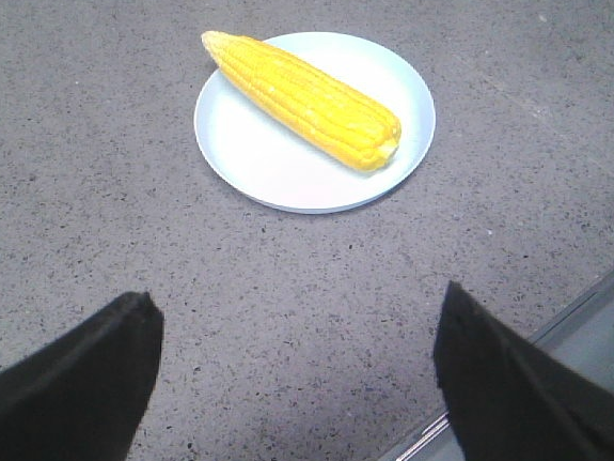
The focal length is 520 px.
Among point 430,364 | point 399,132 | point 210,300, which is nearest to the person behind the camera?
point 430,364

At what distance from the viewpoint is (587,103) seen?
424 millimetres

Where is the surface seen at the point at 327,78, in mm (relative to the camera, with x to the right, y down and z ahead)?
(15, -109, 374)

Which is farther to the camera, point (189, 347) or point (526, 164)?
point (526, 164)

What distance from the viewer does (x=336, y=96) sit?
363 mm

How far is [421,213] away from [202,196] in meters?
0.158

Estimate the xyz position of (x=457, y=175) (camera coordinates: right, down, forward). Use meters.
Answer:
(0.111, -0.040, 0.388)

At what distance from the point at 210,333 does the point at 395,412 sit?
0.119 meters

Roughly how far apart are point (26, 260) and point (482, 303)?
302mm

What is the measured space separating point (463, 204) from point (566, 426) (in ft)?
1.027

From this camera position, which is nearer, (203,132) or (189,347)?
(189,347)

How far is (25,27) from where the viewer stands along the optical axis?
0.490 metres

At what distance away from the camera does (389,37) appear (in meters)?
0.472

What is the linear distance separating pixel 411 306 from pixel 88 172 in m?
0.256

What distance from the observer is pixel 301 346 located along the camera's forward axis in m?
0.321

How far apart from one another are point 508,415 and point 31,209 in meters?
0.373

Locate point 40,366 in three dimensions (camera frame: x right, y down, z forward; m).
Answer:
(-0.041, 0.021, 0.080)

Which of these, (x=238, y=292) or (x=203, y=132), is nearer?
(x=238, y=292)

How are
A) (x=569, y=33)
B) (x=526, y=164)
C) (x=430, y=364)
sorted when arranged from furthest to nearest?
(x=569, y=33)
(x=526, y=164)
(x=430, y=364)

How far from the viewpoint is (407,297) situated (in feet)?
1.104

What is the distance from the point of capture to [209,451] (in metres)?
0.291

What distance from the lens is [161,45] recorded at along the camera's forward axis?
47.3 cm

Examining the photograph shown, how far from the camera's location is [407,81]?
42.0 centimetres
